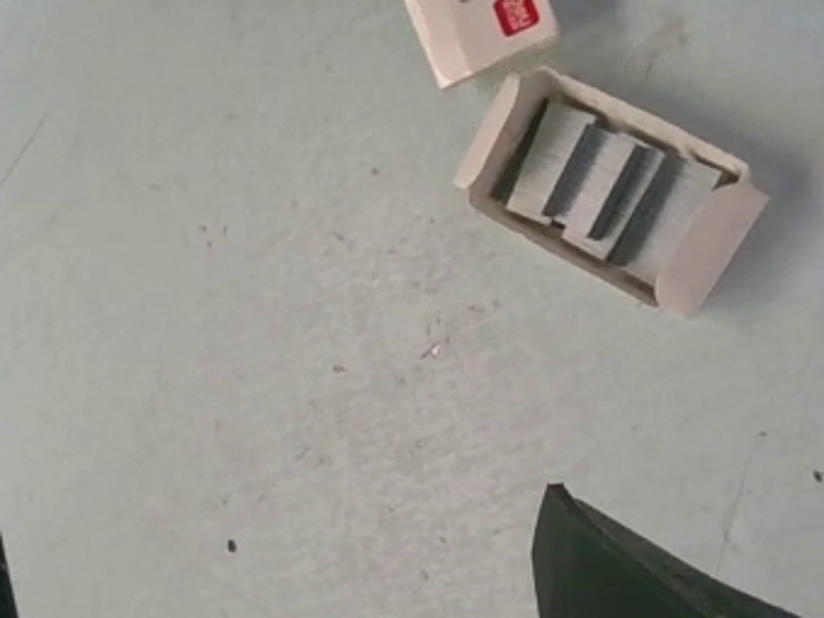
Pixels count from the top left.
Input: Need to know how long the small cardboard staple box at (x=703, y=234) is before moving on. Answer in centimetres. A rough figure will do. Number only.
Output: 6
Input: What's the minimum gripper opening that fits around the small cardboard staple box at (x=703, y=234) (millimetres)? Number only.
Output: 35
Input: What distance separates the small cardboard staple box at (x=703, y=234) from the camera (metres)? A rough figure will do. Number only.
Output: 0.21
